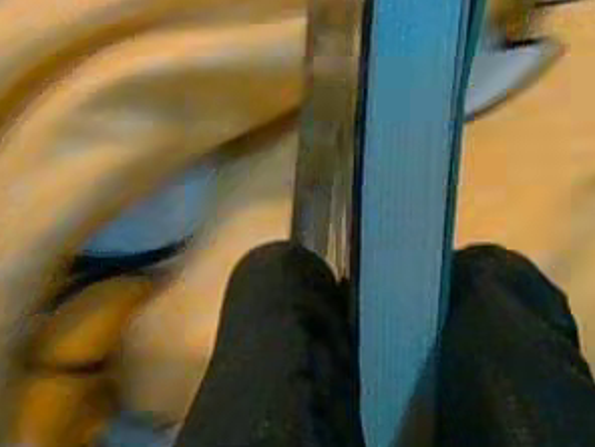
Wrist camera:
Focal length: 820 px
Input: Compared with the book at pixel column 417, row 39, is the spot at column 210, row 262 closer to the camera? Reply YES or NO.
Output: NO
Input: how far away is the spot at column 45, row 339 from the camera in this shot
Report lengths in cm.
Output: 33.2 cm
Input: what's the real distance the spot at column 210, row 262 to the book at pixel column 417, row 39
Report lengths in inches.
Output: 10.5 in
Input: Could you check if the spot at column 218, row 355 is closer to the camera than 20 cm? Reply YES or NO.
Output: YES
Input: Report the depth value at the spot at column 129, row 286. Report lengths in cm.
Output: 33.8 cm
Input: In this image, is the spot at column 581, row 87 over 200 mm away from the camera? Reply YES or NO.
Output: YES
